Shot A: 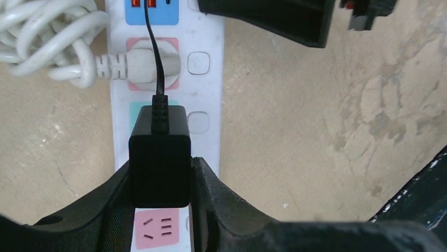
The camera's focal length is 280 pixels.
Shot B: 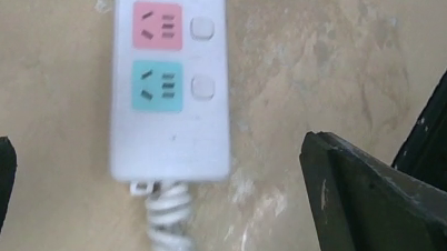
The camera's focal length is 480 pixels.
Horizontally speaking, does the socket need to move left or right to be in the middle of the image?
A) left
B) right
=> B
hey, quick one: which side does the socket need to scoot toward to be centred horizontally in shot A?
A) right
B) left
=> A
